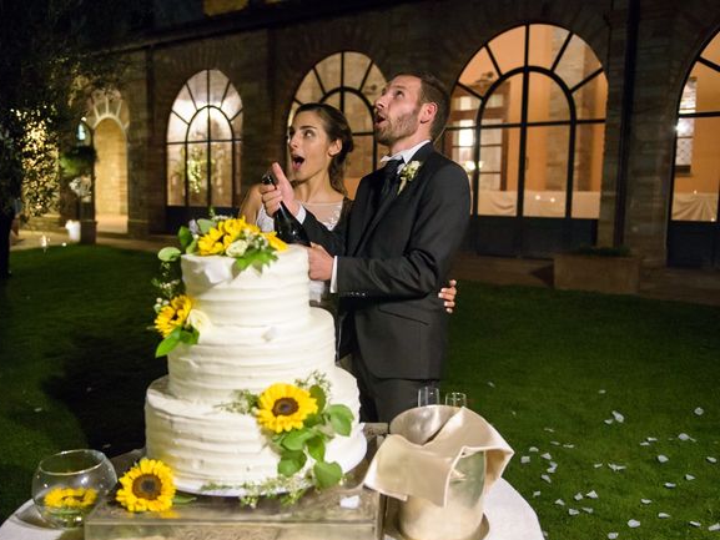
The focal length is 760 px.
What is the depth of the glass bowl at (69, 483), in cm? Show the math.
Opposite edges: (31, 483), (116, 483)
Real size ~ 25.5 cm
Apparent size = 116 - 31 = 85 px
Distance from the camera = focal length * real size / apparent size = 760 * 25.5 / 85 = 228.0 cm
